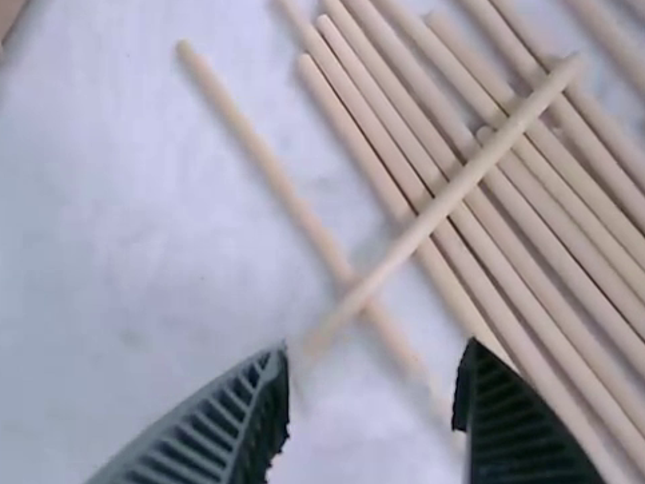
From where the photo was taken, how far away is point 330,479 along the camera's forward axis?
0.158 metres

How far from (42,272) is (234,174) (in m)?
0.064

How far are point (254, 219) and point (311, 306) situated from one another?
1.19 inches

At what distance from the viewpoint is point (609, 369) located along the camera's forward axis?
153mm

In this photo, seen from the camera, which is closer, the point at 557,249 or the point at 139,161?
the point at 557,249

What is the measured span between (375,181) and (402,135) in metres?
0.015

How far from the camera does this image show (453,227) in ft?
0.543

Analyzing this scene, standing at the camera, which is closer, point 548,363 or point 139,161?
point 548,363

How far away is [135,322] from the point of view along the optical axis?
0.564 ft

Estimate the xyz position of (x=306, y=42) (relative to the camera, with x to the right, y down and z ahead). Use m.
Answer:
(-0.005, -0.059, 0.179)

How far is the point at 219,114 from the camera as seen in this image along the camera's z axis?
180 millimetres

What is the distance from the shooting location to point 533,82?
0.167 metres

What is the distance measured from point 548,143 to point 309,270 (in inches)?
2.89

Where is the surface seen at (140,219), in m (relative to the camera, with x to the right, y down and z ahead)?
(-0.053, -0.006, 0.177)

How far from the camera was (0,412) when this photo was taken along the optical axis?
0.565ft

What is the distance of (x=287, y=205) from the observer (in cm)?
17.2

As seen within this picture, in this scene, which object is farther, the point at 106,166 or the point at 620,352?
the point at 106,166

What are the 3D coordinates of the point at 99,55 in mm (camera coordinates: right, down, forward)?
(-69, -58, 189)

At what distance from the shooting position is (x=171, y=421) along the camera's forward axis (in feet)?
0.338

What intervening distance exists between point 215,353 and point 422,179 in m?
0.075

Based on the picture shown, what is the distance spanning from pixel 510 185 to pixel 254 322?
79mm
